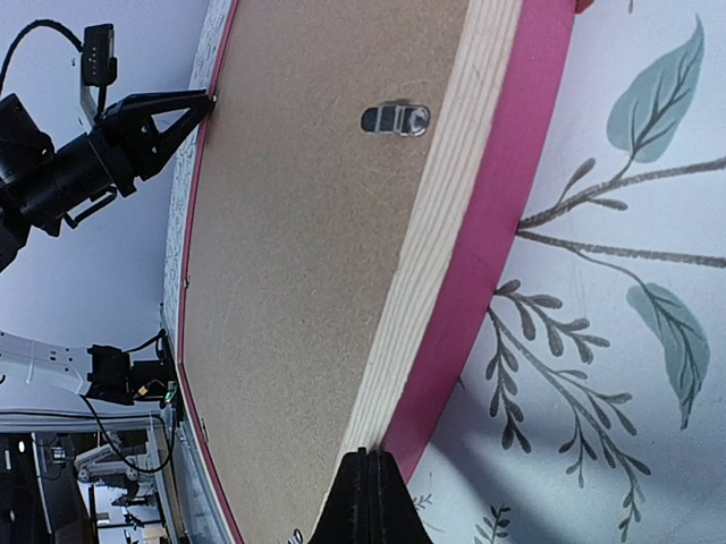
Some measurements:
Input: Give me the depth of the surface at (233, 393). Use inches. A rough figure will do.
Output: about 9 in
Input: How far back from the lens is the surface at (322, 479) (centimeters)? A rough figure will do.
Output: about 14 cm
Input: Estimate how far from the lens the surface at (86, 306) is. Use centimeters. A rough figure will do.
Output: about 66 cm
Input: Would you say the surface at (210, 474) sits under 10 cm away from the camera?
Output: no
